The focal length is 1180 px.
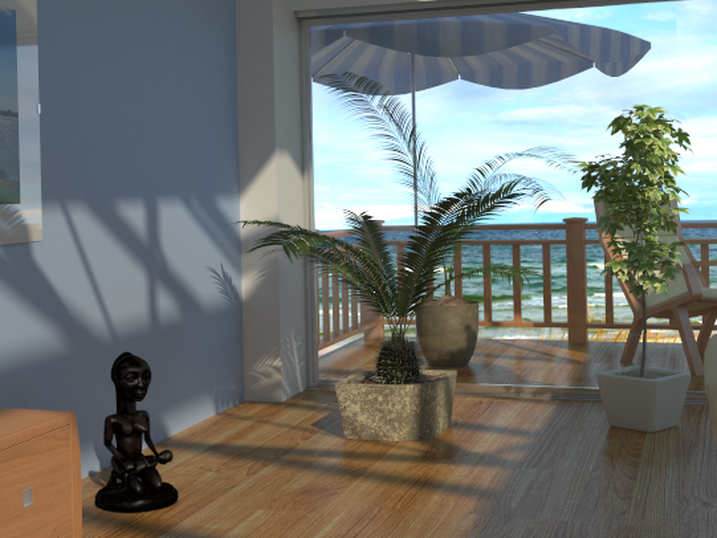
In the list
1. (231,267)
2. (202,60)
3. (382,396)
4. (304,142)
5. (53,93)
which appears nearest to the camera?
(53,93)

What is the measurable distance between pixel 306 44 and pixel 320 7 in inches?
9.3

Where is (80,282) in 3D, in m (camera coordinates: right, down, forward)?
(-1.05, 0.05, 4.41)

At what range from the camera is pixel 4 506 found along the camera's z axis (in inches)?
119

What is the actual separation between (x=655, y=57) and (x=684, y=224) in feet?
2.68

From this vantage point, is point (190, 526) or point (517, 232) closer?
point (190, 526)

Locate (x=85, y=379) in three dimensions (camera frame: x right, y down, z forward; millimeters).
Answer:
(-1037, 419, 4460)

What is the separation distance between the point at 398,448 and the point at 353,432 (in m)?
0.26

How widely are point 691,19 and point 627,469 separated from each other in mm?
2334

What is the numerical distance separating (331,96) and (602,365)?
76.7 inches

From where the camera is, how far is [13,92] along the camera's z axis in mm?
3947

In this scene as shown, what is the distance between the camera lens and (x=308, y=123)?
622cm

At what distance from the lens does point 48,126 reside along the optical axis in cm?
418

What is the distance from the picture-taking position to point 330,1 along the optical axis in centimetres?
601

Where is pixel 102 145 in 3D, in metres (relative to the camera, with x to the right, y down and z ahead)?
(-1.01, -0.49, 4.56)

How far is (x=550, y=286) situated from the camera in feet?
19.5

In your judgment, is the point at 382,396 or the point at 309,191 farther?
the point at 309,191

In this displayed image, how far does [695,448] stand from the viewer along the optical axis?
4814mm

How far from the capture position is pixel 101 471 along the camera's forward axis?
4.57 meters

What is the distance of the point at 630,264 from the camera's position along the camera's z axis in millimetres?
5141

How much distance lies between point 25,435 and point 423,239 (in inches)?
85.5

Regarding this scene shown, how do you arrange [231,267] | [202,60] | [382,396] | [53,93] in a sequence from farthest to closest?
1. [231,267]
2. [202,60]
3. [382,396]
4. [53,93]

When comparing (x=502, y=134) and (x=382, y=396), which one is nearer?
(x=382, y=396)
